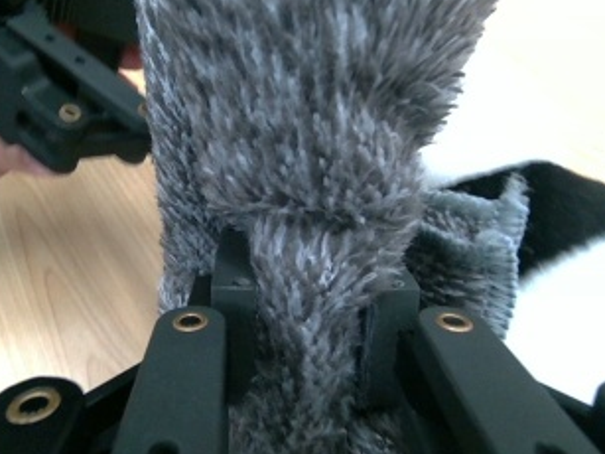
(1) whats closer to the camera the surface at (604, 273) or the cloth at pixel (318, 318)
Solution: It looks like the cloth at pixel (318, 318) is nearer.
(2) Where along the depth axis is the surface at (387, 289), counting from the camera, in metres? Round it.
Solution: 0.08 metres, roughly.
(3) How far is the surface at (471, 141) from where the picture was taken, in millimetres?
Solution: I'd say 252 millimetres.
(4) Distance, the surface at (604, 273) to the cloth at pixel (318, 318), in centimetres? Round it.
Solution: The distance is about 19 centimetres.
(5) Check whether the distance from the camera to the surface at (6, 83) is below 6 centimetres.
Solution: Nope.
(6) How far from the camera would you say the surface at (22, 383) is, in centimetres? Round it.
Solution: It's roughly 6 centimetres from the lens.
